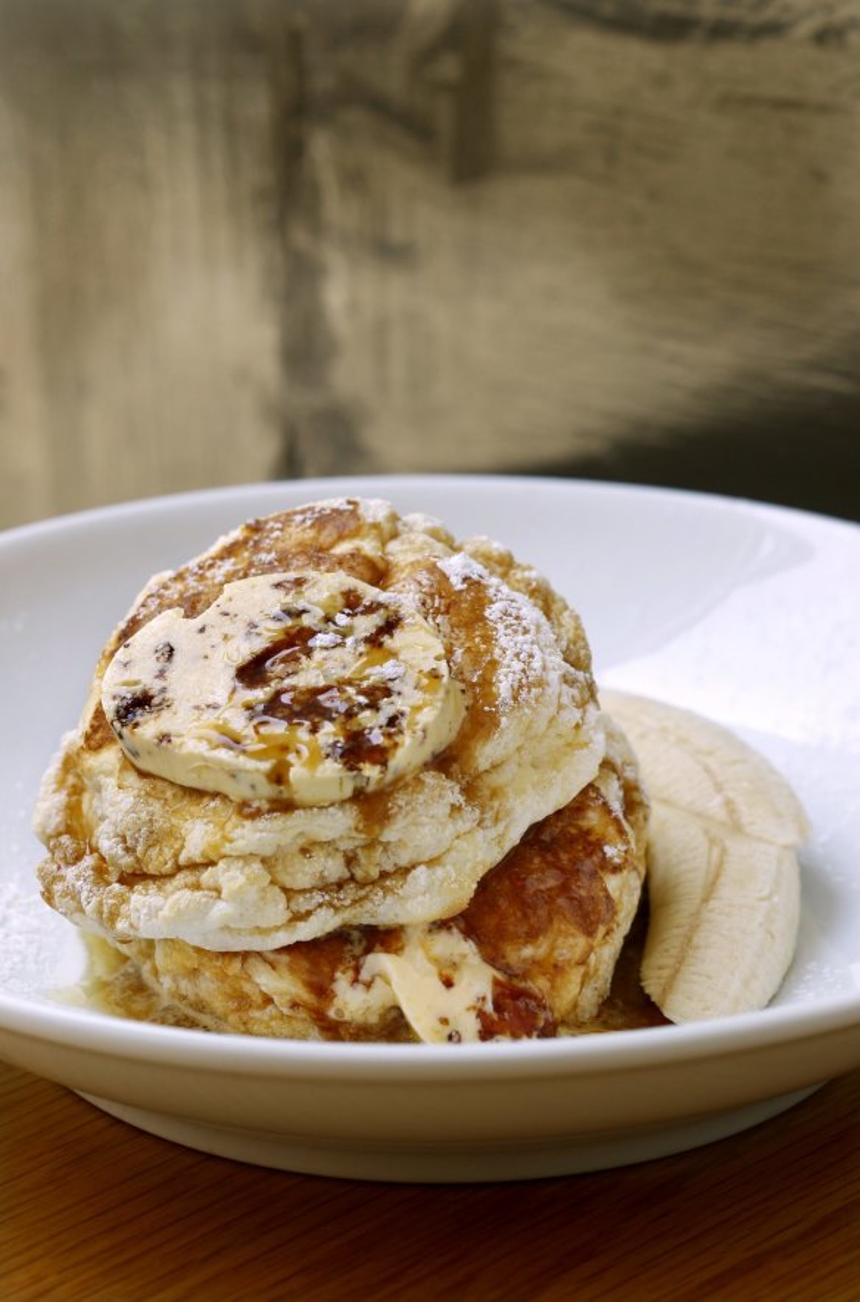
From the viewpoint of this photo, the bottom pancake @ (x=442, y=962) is 0.418 m away.
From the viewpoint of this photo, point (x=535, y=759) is 0.432 m away.
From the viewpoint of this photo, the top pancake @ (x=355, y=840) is 0.415 m away.
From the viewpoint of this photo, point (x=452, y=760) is 0.423 m away.
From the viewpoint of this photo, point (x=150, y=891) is 0.419 m away.
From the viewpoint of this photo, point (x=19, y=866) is 0.503 m away.
